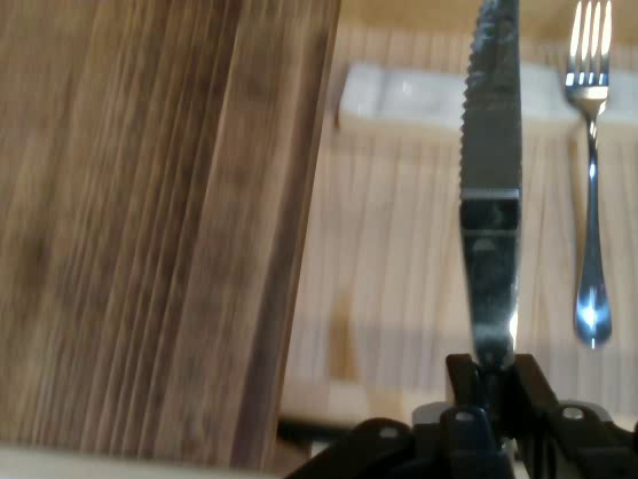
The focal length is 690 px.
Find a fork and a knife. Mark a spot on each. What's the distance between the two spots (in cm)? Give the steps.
Fork: at (587, 77), depth ≈ 44.0 cm
Knife: at (495, 254), depth ≈ 15.5 cm
Gap in the image plane ≈ 16.3 cm
Depth gap = 44.0 - 15.5 = 28.5 cm
Total distance = √(gap in the image plane² + depth gap²) = √(16.3² + 28.5²) = 32.8 cm
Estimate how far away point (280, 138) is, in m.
0.347
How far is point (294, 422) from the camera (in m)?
0.349
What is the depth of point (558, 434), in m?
0.130
